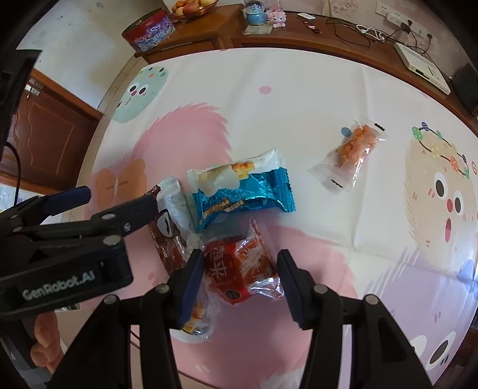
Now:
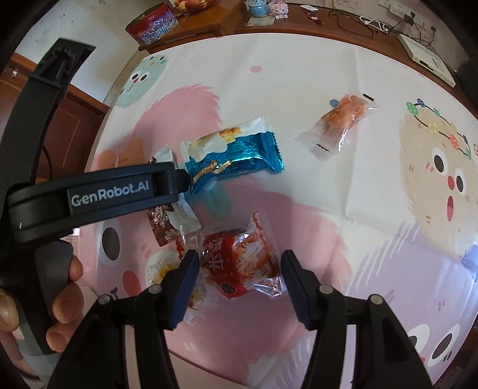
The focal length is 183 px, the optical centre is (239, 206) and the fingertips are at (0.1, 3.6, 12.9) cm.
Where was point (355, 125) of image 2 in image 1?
[366, 158]
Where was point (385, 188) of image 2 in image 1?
[391, 219]
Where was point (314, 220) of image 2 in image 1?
[325, 252]
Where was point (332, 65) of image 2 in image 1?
[342, 89]
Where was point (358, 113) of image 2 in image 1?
[371, 147]
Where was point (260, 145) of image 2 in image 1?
[273, 183]
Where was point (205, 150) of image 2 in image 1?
[216, 185]
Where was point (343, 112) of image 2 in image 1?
[357, 145]
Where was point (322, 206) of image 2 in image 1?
[332, 238]
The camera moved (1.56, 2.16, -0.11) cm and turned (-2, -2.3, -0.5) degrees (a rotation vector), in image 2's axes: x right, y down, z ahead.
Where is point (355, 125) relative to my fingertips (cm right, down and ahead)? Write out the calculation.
Match in image 1: (366, 158)
Lens distortion: too large to triangulate
Depth ≈ 12.2 cm
Right of the camera ≈ 9.9 cm
Down from the camera ≈ -6.8 cm
From the fingertips = (right, down, depth) - fingertips = (9.9, -6.8, 12.2) - (0.1, 3.6, 12.9) = (9.8, -10.4, -0.7) cm
Would closing now pinch that exact spot? no
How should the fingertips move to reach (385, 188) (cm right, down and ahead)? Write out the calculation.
Match in image 1: (391, 219)
Lens distortion: too large to triangulate
Depth ≈ 11.1 cm
Right of the camera ≈ 11.5 cm
Down from the camera ≈ -1.4 cm
From the fingertips = (right, down, depth) - fingertips = (11.5, -1.4, 11.1) - (0.1, 3.6, 12.9) = (11.4, -5.0, -1.8) cm
Would closing now pinch that exact spot? no
